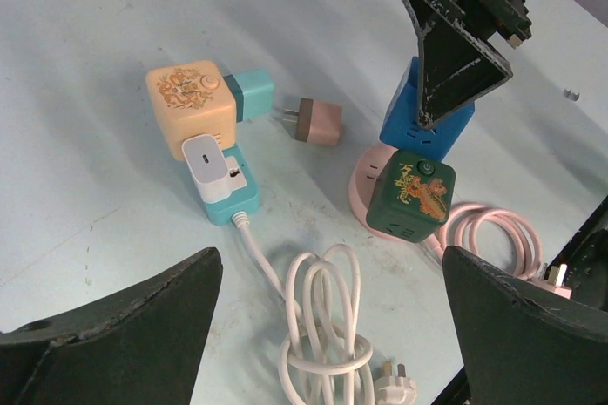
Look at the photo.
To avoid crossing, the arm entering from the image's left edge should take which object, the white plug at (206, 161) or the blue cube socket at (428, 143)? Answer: the white plug
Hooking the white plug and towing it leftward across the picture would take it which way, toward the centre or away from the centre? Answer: away from the centre
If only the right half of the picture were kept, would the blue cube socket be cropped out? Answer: no
